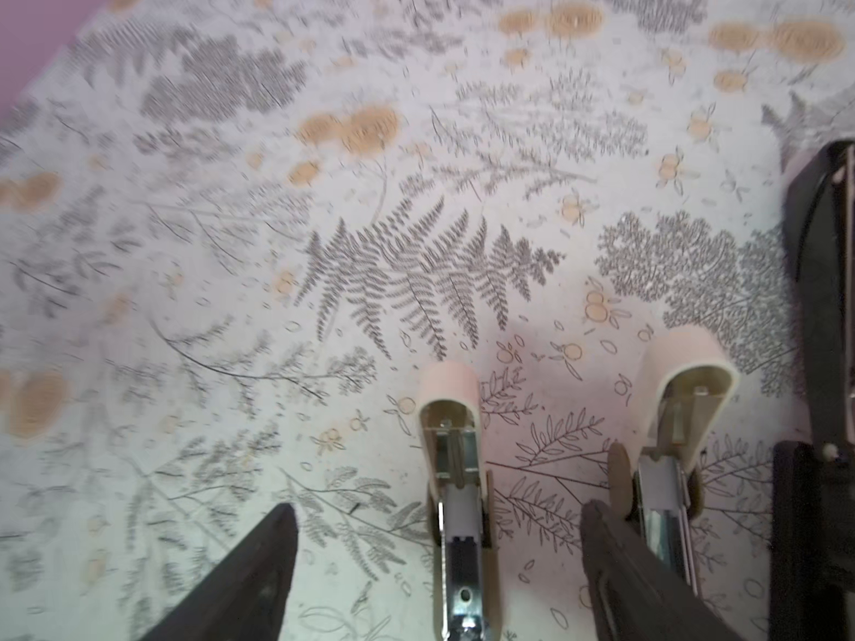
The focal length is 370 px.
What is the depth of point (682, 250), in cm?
19.6
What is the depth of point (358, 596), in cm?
16.0
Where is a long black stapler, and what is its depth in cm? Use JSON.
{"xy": [851, 558], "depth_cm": 12.2}
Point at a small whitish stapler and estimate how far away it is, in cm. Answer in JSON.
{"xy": [466, 619], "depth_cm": 13.7}
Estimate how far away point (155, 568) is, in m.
0.177
